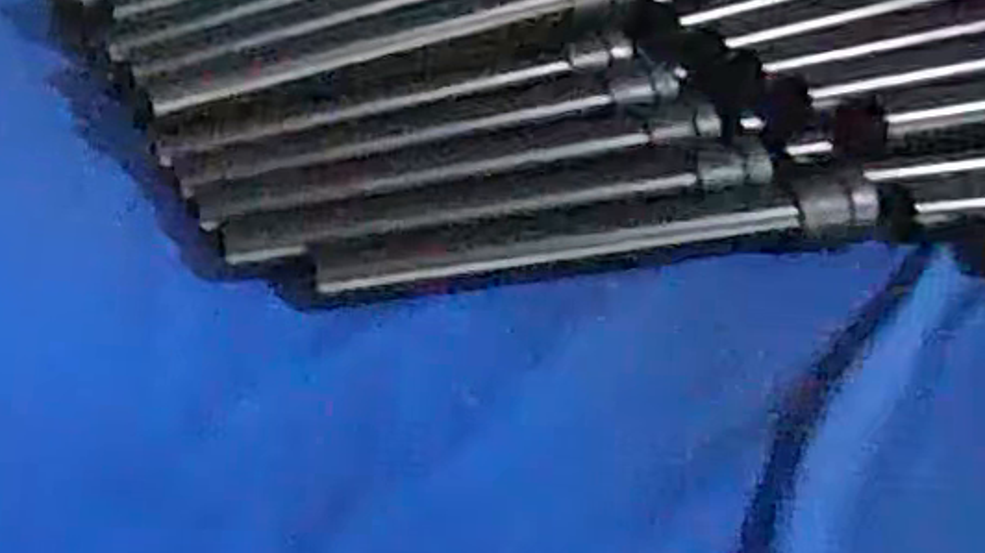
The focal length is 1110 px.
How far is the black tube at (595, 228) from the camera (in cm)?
48.5
